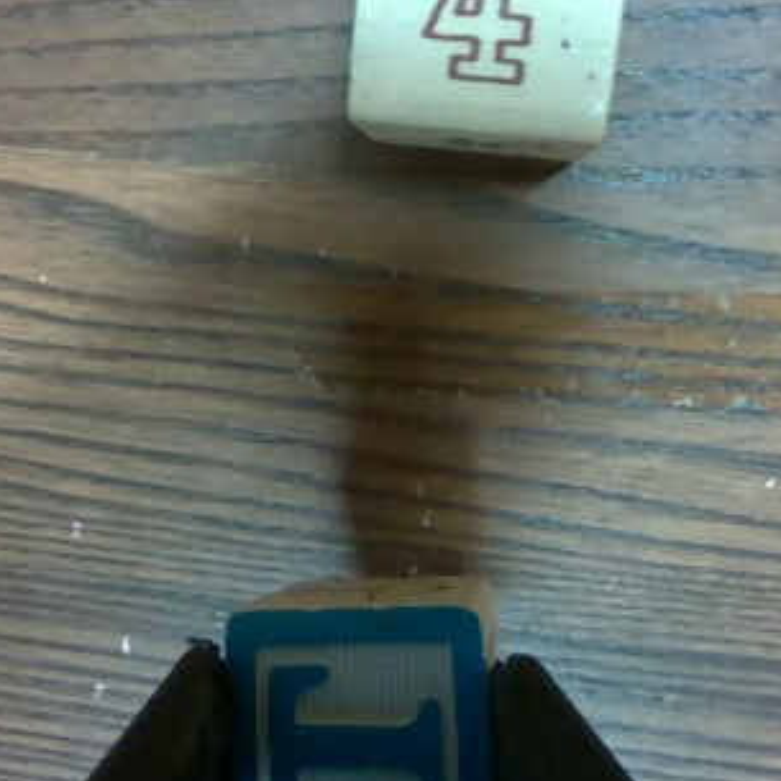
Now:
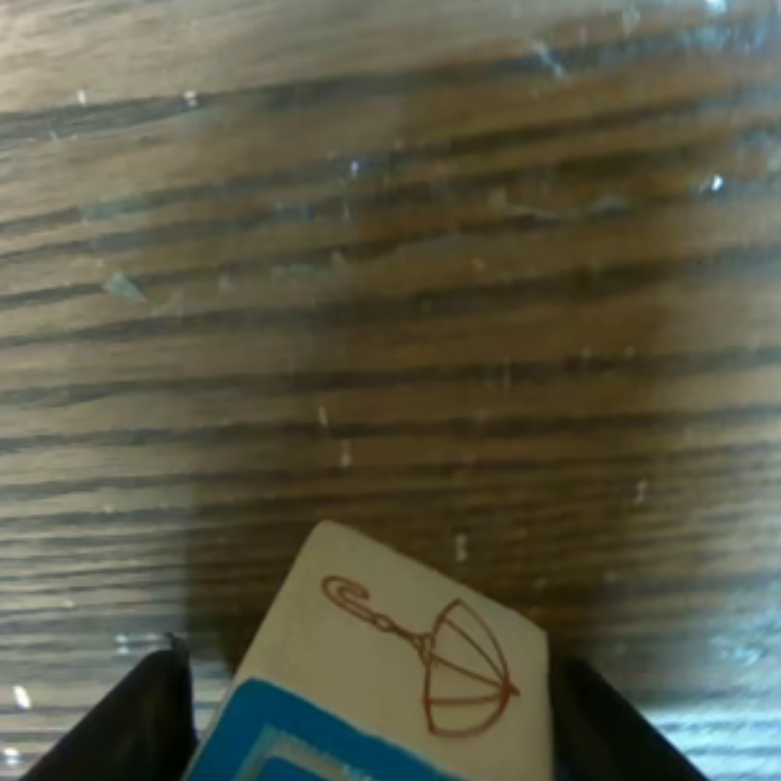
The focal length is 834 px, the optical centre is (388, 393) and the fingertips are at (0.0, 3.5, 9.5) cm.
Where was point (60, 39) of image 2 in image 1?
[319, 212]
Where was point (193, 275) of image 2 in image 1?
[360, 379]
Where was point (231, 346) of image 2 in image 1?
[371, 431]
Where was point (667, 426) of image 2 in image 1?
[639, 543]
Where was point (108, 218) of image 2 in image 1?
[314, 330]
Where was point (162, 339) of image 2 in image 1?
[325, 415]
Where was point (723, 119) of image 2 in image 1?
[713, 369]
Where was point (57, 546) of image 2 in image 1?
[196, 538]
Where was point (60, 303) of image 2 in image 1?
[259, 374]
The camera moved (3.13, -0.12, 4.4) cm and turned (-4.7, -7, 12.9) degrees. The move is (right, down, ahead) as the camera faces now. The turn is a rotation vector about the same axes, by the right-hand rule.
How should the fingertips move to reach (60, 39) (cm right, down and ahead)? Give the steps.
Same point in image 1: (319, 212)
Lens distortion: small
Without the rotation = (319, 212) rotated by (4.7, 7, -12.9) degrees = (373, 150)
Shift in x = 373 - 60 = 313 px
Pixels from centre = 373 - 388 = -15 px
Depth = (focal length × move right - pixels from centre × move ahead) / shift = (834 × 3.13 - (-15) × 4.4) / 313 = (2610.42 - (-66)) / 313 = 2676.42 / 313 = 8.6 cm
Right of the camera = (x - centre x) × depth / focal length = (60 - 388) × 8.6 / 834 = -3.4 cm
Down from the camera = (y - centre y) × depth / focal length = (39 - 393) × 8.6 / 834 = -3.7 cm
Offset = (right, down, depth) - fingertips = (-3.4, -3.7, 8.6) - (0.0, 3.5, 9.5) = (-3.4, -7.2, -0.9) cm
Between the fingers? no
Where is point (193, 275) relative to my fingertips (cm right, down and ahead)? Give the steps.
Same point in image 1: (360, 379)
Lens distortion: small
Without the rotation = (360, 379) rotated by (4.7, 7, -12.9) degrees = (451, 306)
Shift in x = 451 - 193 = 258 px
Pixels from centre = 451 - 388 = 63 px
Depth = (focal length × move right - pixels from centre × move ahead) / shift = (834 × 3.13 - 63 × 4.4) / 258 = (2610.42 - 277.2) / 258 = 2333.22 / 258 = 9.0 cm
Right of the camera = (x - centre x) × depth / focal length = (193 - 388) × 9.0 / 834 = -2.1 cm
Down from the camera = (y - centre y) × depth / focal length = (275 - 393) × 9.0 / 834 = -1.3 cm
Offset = (right, down, depth) - fingertips = (-2.1, -1.3, 9.0) - (0.0, 3.5, 9.5) = (-2.1, -4.8, -0.5) cm
Between the fingers? no
